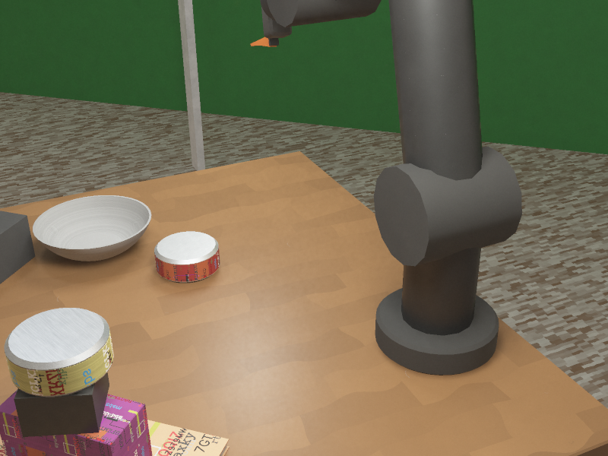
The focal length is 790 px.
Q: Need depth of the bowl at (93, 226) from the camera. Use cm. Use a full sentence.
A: The bowl at (93, 226) sits 115.0 cm from the camera.
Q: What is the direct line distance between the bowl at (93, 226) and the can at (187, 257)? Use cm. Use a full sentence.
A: The vector from the bowl at (93, 226) to the can at (187, 257) has a length of 21.0 cm.
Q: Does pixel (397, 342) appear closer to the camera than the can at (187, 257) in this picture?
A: Yes.
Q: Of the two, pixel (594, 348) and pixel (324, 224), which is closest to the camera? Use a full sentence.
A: Depth-wise, of pixel (594, 348) and pixel (324, 224), the nearer is pixel (324, 224).
